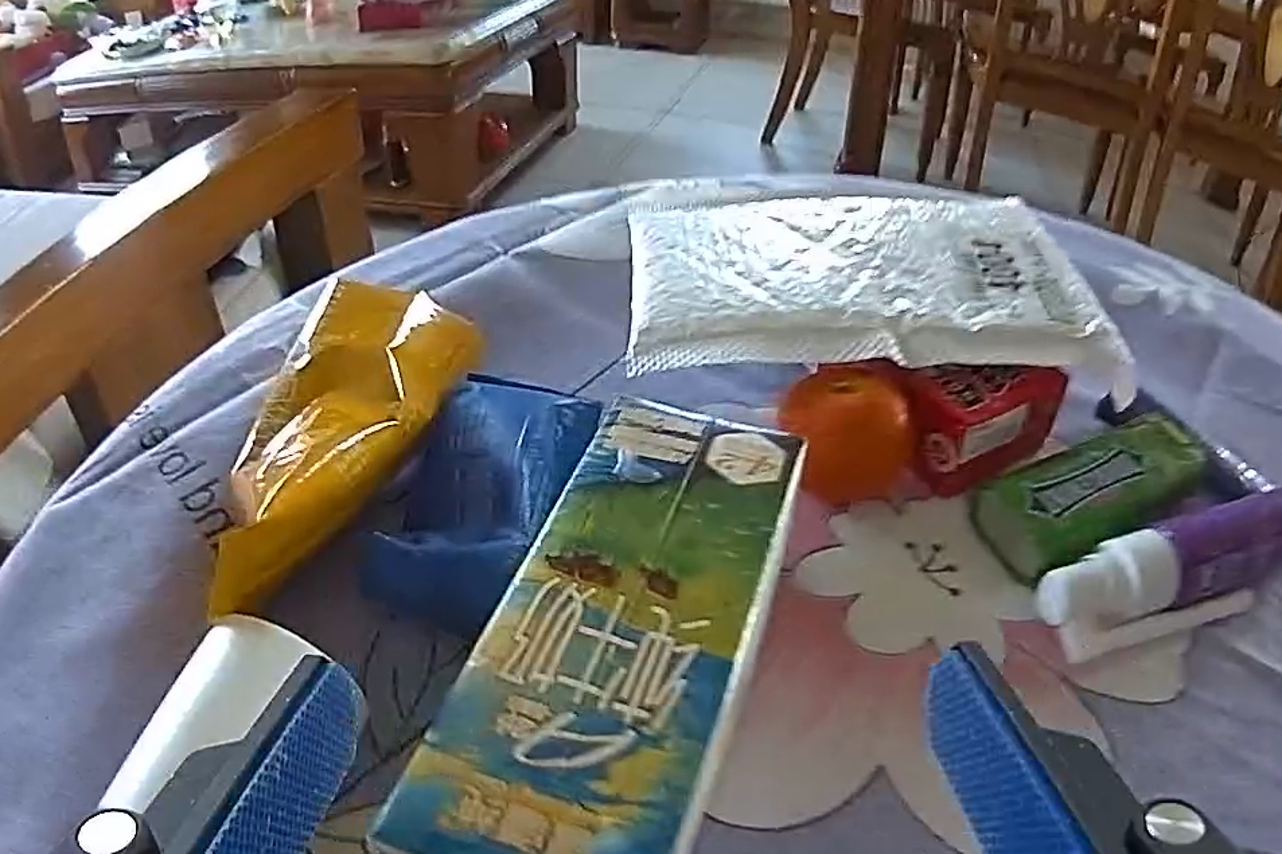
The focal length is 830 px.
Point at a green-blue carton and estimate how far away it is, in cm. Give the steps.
Location: (607, 675)
Opposite edges: (482, 632), (738, 719)
Span in pixels = √((738 − 482)² + (719 − 632)²) = 270 px
Actual span ≈ 4.6 cm
Distance from the camera = focal length × actual span / span in pixels = 830 × 4.6 / 270 = 14.1 cm
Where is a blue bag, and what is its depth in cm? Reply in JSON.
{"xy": [486, 500], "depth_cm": 20.2}
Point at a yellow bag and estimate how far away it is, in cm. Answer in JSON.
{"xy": [338, 447], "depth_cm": 19.8}
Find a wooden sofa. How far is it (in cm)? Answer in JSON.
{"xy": [28, 353], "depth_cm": 62.7}
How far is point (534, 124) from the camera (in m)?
2.184
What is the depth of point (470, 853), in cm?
11.2
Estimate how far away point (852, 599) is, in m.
0.203
